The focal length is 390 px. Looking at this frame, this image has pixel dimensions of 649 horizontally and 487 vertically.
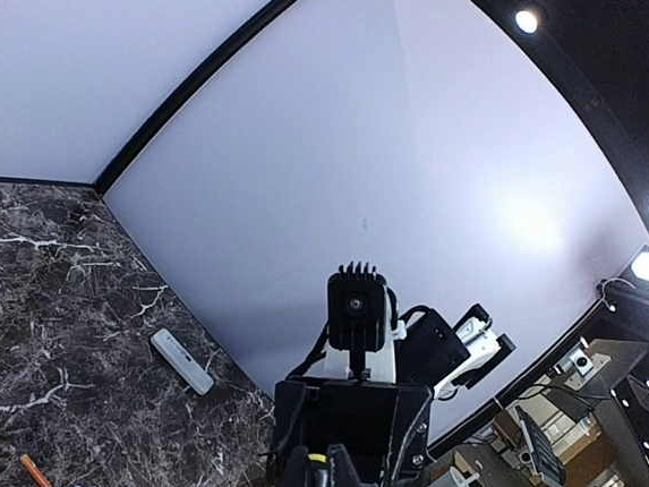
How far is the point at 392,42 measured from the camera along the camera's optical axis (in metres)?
0.776

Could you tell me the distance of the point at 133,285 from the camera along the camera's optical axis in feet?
2.187

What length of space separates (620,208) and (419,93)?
548 mm

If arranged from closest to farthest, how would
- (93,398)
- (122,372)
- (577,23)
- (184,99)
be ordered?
(93,398)
(122,372)
(184,99)
(577,23)

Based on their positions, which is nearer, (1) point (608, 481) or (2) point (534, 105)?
(2) point (534, 105)

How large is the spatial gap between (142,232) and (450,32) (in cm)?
85.5

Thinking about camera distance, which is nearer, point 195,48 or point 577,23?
point 195,48

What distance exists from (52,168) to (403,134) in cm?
73.6

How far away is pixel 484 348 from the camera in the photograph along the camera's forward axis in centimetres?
48.4

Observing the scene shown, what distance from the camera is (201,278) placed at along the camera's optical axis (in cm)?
84.8

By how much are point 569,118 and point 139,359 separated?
0.987 m

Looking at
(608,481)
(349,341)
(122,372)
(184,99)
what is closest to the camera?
(349,341)

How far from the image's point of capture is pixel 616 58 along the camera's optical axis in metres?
1.714

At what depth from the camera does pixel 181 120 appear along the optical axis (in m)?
0.837

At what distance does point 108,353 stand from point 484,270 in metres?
0.724

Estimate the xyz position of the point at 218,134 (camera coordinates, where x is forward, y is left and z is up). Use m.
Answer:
(0.830, 0.238, 0.247)

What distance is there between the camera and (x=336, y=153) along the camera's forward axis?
0.803 metres

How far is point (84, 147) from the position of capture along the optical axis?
0.699 metres

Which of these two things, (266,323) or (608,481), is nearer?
(266,323)

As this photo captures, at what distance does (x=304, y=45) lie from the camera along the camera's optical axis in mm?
797

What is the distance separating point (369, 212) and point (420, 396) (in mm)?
609

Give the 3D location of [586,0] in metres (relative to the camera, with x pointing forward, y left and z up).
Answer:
(1.651, -1.576, 1.461)

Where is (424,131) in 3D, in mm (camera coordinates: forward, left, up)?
(780, -210, 235)
